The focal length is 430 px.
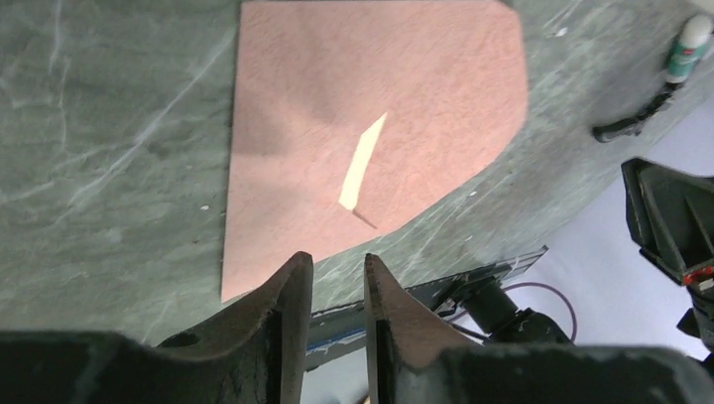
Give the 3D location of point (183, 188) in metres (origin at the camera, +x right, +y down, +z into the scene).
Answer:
(-0.065, -0.005, 0.159)

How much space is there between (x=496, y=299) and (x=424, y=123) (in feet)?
1.50

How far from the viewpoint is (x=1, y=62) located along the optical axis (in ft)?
0.32

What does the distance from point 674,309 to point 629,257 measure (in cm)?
10.7

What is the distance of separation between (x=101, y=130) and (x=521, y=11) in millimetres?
183

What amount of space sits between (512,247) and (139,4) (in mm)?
600

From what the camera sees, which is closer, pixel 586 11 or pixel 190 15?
pixel 190 15

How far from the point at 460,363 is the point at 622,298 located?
2.946ft

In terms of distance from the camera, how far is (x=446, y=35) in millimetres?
181

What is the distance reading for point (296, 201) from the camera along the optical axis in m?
0.20

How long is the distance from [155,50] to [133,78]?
0.01m

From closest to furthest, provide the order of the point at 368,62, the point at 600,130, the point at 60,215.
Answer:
the point at 60,215, the point at 368,62, the point at 600,130

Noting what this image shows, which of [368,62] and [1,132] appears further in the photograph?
[368,62]

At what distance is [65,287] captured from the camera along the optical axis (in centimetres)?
16.2

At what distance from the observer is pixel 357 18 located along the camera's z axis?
0.15m

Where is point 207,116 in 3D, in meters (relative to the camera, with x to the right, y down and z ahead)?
(-0.050, -0.028, 0.142)

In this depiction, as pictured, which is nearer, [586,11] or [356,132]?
[356,132]

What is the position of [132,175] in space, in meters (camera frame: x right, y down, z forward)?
(-0.074, -0.009, 0.141)

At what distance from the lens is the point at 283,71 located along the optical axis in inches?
5.73

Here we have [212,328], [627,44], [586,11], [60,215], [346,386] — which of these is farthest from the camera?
[346,386]

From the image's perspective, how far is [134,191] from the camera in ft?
0.48

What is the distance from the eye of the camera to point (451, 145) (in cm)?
25.2

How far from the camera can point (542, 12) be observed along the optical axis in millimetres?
211
